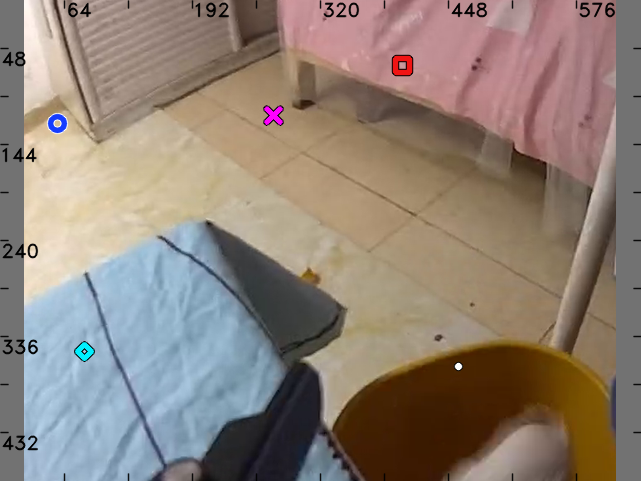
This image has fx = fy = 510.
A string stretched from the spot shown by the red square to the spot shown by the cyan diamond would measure 4.4 ft.
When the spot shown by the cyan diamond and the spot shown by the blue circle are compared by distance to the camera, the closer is the spot shown by the cyan diamond.
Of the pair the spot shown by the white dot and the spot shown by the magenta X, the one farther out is the spot shown by the magenta X.
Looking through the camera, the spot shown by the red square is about 4.7 ft away.
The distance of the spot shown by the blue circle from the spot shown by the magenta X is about 3.9 ft.
